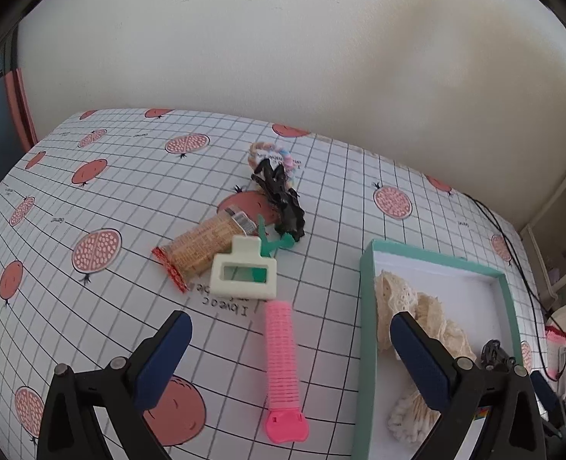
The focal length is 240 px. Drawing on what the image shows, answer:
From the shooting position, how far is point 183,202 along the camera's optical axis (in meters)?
0.251

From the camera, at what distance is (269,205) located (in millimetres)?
264

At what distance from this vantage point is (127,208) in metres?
0.236

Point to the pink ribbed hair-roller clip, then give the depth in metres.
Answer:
(281, 360), 0.141 metres

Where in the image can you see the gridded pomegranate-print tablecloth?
(99,174)

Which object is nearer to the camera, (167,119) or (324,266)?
(324,266)

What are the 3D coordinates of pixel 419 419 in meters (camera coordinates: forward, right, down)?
(0.109, 0.102, 0.140)

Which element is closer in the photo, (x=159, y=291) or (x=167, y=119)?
(x=159, y=291)

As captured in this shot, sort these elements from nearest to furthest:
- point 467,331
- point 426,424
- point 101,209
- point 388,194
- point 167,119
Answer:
point 426,424 → point 467,331 → point 101,209 → point 388,194 → point 167,119

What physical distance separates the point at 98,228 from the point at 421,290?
370 millimetres

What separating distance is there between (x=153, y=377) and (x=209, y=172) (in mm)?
263

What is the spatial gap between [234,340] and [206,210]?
14.1cm

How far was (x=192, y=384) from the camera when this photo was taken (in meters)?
0.139

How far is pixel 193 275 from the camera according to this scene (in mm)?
186

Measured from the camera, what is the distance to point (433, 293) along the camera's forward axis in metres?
0.211

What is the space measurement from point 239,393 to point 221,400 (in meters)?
0.015

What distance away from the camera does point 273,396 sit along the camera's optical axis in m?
0.123

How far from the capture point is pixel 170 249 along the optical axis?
0.608ft

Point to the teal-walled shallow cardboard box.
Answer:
[509, 308]

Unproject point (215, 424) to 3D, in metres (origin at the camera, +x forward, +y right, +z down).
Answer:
(0.122, -0.051, 0.140)
